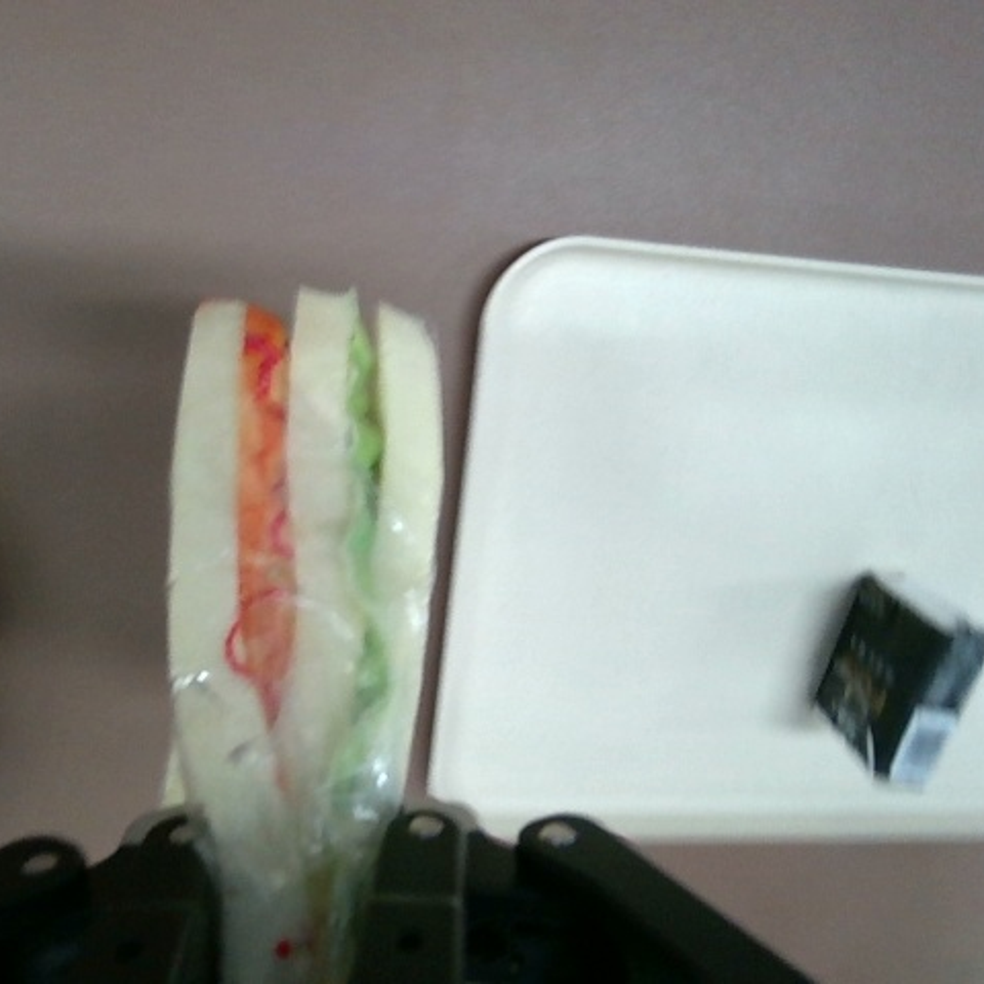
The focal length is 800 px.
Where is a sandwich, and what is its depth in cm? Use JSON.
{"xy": [296, 597], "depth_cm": 13.4}
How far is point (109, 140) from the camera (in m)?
0.269
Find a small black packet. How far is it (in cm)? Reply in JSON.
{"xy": [898, 677], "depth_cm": 32.5}
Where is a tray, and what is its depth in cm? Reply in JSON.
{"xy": [659, 531], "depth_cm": 33.9}
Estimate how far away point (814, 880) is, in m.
0.419
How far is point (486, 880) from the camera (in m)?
0.108
